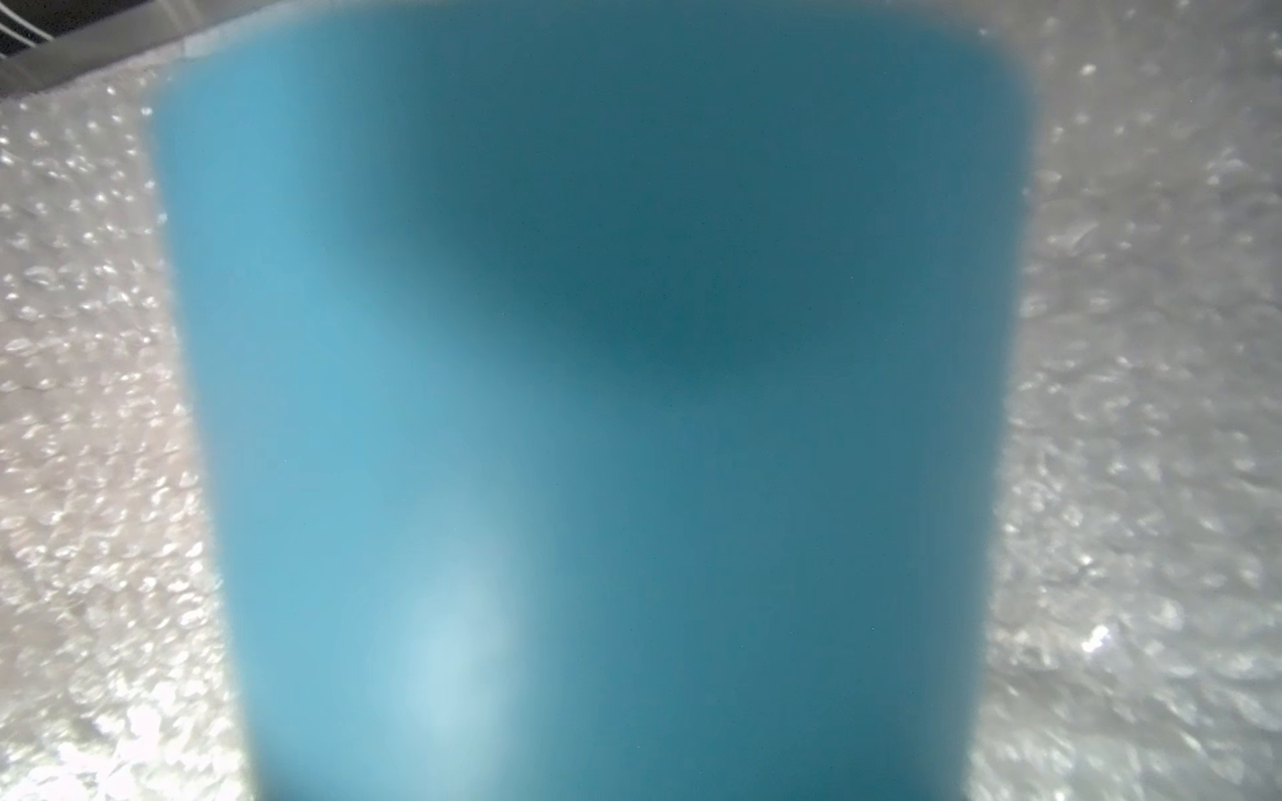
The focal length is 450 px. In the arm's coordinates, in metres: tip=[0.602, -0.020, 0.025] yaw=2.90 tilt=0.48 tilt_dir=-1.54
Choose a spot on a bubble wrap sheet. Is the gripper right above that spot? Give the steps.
Bubble wrap sheet: pixel (1132, 693)
Where the gripper would land: (635, 630)
Gap right in the image ≈ 0.097 m
Gap up in the image ≈ -0.002 m
Image right, in the arm's axes = (cos(yaw), sin(yaw)) = (cos(2.90), sin(2.90)) = (-0.971, 0.239)
Image up, in the arm's axes = (-sin(yaw), cos(yaw)) = (-0.239, -0.971)
Move = gap right × image right + gap up × image up = 0.097 × (-0.971, 0.239) + (-0.002) × (-0.239, -0.971) = (-0.094, 0.025) m
Target = tip + move = (0.602, -0.020) + (-0.094, 0.025) = (0.508, 0.005) m
Length of the move = √((-0.094)² + 0.025²) = 0.097 m
Lined up (within 0.02 m)? 0.097 ≥ 0.02, so no
